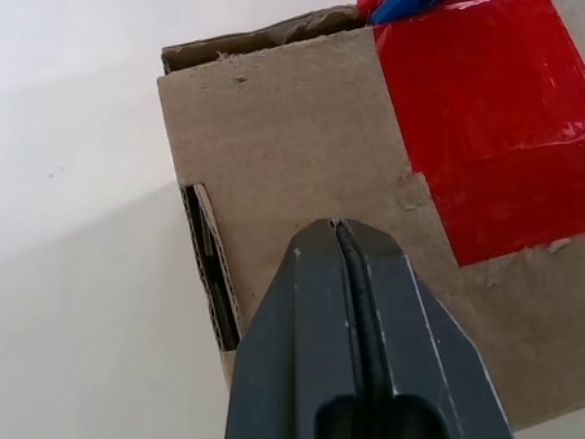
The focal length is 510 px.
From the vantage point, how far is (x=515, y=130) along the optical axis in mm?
107

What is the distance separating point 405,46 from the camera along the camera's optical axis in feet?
0.37

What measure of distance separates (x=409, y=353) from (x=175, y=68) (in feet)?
0.29

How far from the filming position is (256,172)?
0.351 ft

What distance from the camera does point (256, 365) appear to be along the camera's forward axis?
63mm

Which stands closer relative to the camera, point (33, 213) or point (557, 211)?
point (557, 211)

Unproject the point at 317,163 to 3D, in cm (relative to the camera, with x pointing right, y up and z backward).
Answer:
(0.5, 1.2, -10.7)

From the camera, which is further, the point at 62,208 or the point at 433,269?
the point at 62,208

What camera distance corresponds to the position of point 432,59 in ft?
0.36

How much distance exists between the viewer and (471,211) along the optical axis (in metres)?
0.10

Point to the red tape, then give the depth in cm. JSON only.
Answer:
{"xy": [500, 134], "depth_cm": 10.7}

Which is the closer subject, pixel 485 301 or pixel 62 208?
pixel 485 301

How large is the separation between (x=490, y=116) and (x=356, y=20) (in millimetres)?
39

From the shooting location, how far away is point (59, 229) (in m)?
0.17

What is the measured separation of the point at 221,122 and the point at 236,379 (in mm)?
62

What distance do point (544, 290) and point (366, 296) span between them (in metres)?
0.05

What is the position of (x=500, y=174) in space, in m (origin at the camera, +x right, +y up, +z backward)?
(0.043, 0.009, -0.105)

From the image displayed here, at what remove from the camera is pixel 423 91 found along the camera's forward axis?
0.11 meters
